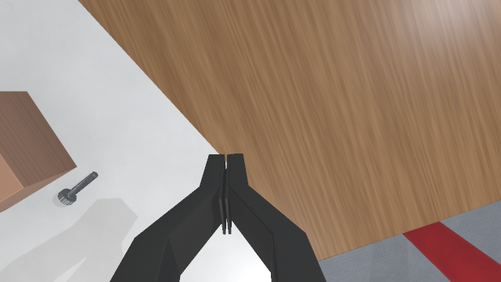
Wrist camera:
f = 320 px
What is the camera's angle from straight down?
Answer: about 9°
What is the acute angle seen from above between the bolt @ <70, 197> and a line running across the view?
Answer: about 38°
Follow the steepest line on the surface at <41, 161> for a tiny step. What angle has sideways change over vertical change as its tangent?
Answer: about 0°
